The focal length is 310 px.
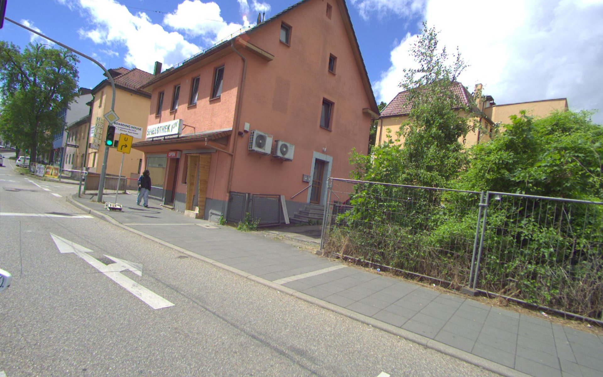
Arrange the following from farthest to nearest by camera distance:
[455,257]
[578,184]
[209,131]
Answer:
1. [209,131]
2. [455,257]
3. [578,184]

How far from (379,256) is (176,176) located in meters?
11.9

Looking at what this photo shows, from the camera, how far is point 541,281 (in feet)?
18.3

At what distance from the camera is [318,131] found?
14722 mm

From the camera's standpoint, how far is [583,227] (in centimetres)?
558

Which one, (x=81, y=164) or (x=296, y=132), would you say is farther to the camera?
(x=81, y=164)

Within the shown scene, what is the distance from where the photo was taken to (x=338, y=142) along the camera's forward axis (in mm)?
15759

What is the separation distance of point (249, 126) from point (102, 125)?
2093cm

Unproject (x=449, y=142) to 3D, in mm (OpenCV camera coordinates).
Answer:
(4234, -1506, 8942)

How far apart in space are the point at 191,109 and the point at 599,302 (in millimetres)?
14732

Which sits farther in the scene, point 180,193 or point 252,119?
point 180,193

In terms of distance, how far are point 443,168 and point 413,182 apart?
0.90 meters

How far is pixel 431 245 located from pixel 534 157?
2.70m

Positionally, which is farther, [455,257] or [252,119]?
[252,119]

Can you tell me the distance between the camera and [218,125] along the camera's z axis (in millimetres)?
12358

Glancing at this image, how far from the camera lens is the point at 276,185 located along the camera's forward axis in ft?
43.1

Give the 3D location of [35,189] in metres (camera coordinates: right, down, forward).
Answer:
(-14.06, -0.38, 16.30)

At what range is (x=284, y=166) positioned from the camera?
13380 mm

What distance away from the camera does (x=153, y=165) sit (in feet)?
56.7

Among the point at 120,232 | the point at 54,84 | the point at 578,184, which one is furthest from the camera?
the point at 54,84

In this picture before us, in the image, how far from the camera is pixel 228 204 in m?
11.5

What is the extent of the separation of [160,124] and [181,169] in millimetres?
2368

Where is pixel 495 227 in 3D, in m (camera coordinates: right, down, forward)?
(3.83, 0.58, 6.15)
